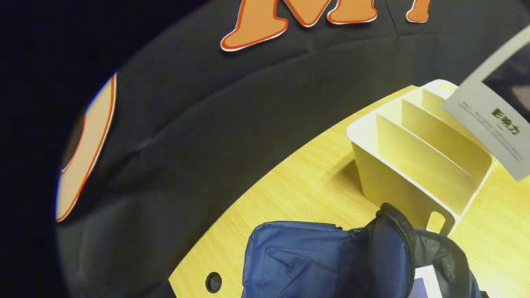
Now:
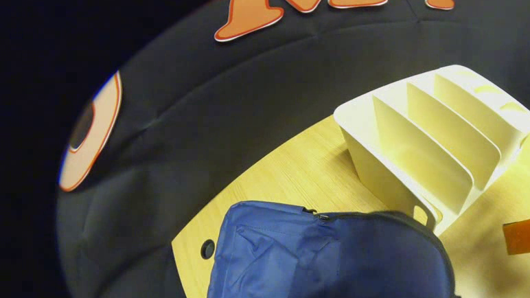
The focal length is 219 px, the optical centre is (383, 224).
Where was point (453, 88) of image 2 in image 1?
[440, 102]
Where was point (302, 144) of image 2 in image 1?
[298, 164]
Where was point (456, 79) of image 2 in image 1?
[441, 93]
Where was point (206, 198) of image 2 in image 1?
[204, 227]
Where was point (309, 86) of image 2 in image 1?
[302, 105]
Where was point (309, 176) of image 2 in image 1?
[313, 195]
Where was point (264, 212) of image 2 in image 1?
[294, 232]
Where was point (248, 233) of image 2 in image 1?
[279, 254]
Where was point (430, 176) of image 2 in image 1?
[433, 184]
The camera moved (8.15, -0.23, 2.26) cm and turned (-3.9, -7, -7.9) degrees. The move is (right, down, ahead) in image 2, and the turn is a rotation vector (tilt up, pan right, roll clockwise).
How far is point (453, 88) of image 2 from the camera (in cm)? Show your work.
Same point in image 1: (440, 102)
Lens distortion: too large to triangulate
Depth: about 35.6 cm
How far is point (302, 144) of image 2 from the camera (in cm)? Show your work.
Same point in image 1: (298, 164)
Lens distortion: too large to triangulate
Depth: about 51.0 cm
